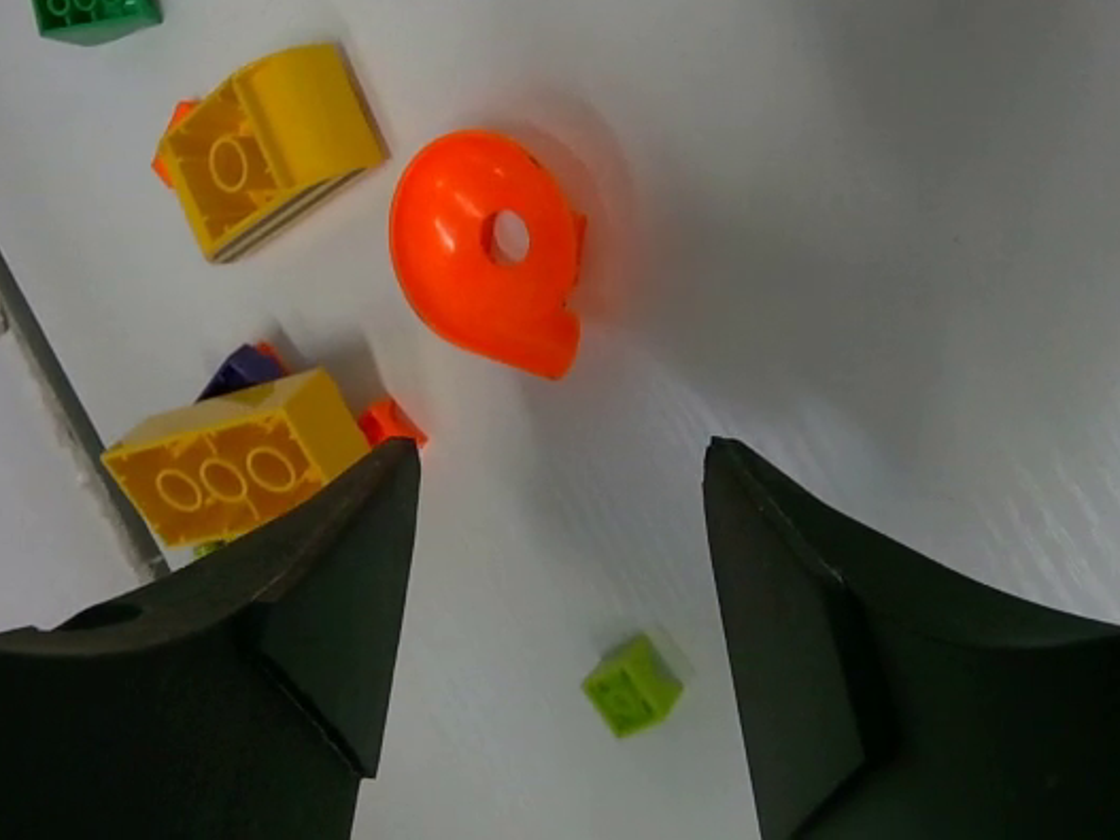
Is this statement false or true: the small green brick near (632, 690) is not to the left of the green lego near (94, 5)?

true

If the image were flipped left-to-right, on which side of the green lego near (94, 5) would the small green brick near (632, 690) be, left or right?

left

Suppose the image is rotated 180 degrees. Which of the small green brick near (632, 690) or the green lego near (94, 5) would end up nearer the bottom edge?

the green lego

